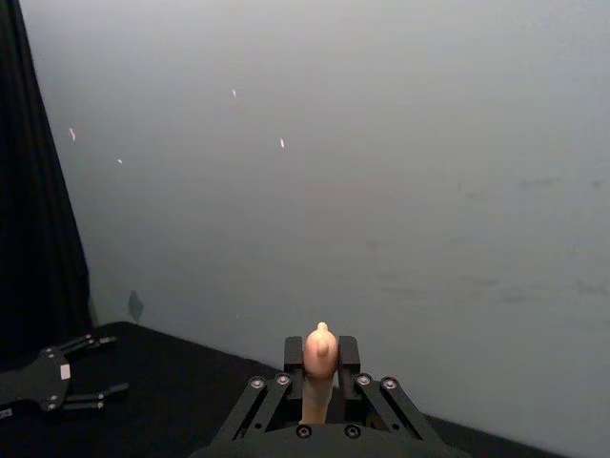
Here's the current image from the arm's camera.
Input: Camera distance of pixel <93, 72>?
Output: 76 cm
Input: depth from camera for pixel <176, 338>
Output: 76 cm
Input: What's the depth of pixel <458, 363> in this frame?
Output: 44 cm
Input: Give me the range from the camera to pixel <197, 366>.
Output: 64 cm
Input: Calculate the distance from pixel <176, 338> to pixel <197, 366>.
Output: 14 cm
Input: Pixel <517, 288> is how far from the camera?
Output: 39 cm
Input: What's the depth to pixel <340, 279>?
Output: 51 cm
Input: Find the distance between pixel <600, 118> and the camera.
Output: 32 cm
